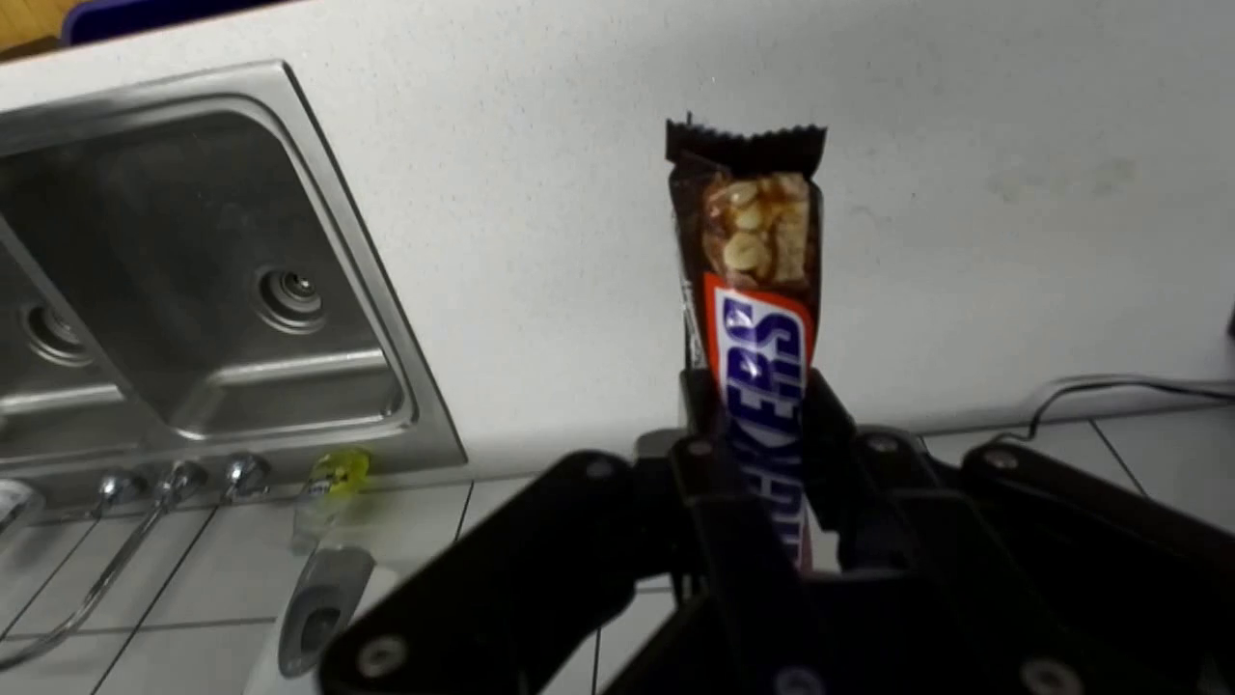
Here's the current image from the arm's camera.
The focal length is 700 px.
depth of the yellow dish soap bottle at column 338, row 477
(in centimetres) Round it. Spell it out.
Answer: ninety-four centimetres
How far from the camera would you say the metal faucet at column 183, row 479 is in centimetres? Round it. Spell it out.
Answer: ninety-nine centimetres
